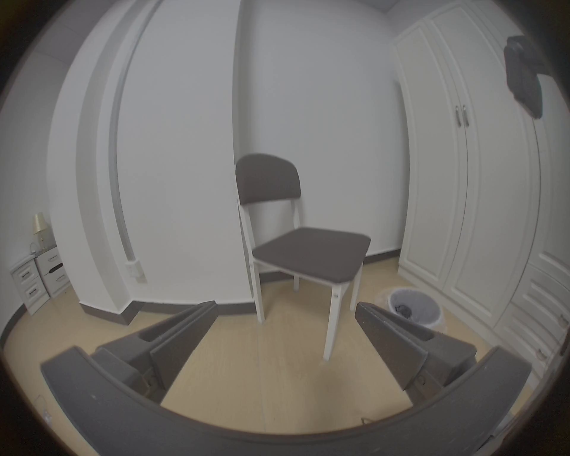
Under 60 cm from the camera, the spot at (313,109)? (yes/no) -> No.
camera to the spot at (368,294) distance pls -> 84.1 cm.
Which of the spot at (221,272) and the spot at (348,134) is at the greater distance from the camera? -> The spot at (348,134).
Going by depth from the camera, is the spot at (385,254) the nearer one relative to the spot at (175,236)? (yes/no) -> No.
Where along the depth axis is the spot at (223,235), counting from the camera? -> 63.6 cm.
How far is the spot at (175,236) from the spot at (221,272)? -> 27.9 cm.
